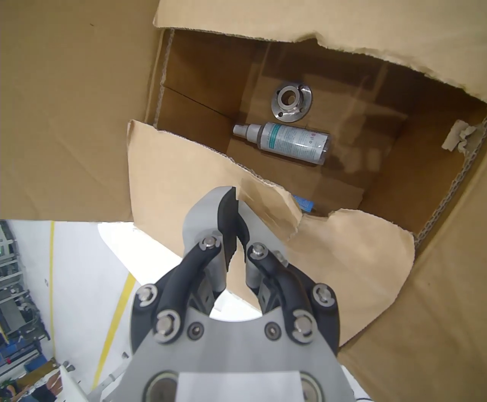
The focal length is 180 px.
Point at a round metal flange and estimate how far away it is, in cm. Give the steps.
Location: (290, 102)
Edge pixels: (271, 100), (310, 105)
Apparent span = √((310 - 271)² + (105 - 100)²) = 39 px
Real span ≈ 5.5 cm
Depth = focal length · real span / apparent span = 180 · 5.5 / 39 = 25.4 cm
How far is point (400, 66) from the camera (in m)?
0.194
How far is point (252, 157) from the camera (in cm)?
29.2
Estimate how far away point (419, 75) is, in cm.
18.7
